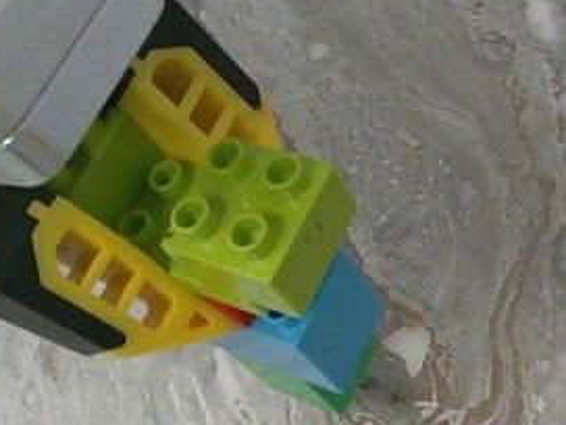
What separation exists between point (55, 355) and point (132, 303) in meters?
0.193

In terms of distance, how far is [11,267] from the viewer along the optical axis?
0.190 m

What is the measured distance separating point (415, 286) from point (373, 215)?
0.140 ft

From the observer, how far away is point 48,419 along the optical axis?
36.4 cm

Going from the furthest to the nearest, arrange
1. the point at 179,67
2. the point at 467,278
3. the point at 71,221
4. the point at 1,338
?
the point at 1,338
the point at 467,278
the point at 179,67
the point at 71,221

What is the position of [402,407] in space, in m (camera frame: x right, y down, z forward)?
(0.046, 0.075, 0.305)

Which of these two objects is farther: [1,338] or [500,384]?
[1,338]

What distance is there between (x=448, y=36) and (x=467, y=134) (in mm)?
64

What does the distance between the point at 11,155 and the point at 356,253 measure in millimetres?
231

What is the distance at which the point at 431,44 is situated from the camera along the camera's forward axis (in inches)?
15.99

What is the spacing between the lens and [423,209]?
13.91 inches

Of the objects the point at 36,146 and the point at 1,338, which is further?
the point at 1,338

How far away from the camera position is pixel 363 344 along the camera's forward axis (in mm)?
247

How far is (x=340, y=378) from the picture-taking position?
0.788 feet

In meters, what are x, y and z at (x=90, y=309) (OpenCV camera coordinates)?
(-0.045, 0.023, 0.199)

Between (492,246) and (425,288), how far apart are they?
3.3 cm

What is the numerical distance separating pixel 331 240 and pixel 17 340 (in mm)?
253

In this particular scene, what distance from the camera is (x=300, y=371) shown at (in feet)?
0.802

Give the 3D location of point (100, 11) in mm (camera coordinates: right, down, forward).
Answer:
(-29, -32, 143)

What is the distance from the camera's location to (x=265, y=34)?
0.455m

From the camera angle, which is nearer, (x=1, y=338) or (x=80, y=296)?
(x=80, y=296)

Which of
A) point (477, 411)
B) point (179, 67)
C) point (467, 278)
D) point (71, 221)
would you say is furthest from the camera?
point (467, 278)

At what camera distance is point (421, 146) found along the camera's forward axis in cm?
37.3
